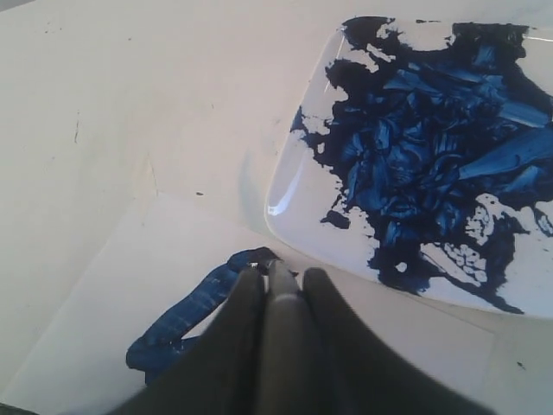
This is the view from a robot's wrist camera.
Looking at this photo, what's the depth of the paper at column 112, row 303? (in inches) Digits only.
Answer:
13.8
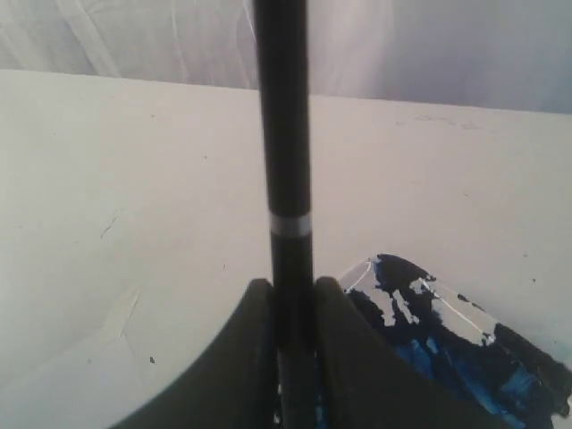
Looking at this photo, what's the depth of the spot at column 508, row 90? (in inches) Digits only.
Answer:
21.4
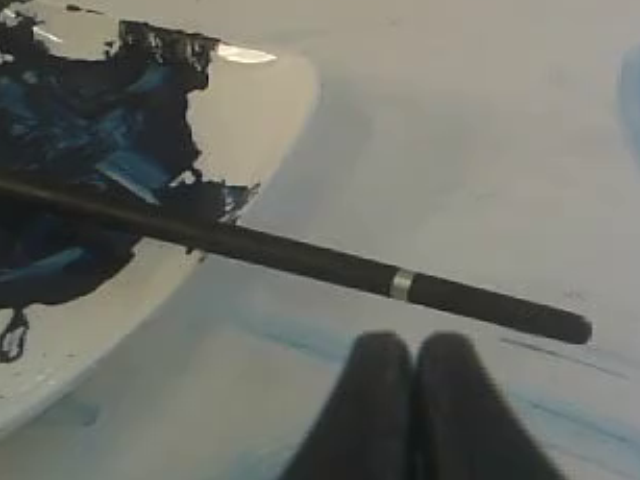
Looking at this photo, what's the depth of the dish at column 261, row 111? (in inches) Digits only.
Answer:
16.9
